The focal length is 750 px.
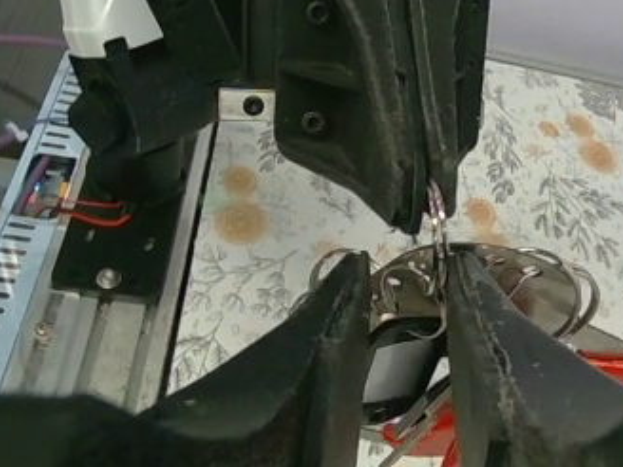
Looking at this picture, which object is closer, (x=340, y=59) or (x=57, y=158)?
(x=340, y=59)

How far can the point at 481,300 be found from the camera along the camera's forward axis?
0.113 metres

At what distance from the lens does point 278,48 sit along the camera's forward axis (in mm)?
199

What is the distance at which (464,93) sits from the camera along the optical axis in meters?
0.210

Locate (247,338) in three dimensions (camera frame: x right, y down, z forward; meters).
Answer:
(-0.041, 0.070, 0.519)

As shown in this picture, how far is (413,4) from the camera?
0.162 meters

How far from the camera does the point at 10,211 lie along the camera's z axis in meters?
0.542

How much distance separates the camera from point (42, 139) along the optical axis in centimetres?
58.5

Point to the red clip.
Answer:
[616, 369]

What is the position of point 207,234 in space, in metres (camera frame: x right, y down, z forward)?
(-0.074, 0.000, 0.560)

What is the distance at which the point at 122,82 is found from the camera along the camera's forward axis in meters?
0.433

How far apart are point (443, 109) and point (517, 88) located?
2.030 feet

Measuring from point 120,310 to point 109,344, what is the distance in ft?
0.082

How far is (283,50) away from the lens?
0.198 m

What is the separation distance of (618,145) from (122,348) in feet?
1.628

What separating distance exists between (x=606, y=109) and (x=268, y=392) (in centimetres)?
73.5

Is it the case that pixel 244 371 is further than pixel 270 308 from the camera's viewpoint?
No

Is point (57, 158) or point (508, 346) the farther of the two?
point (57, 158)
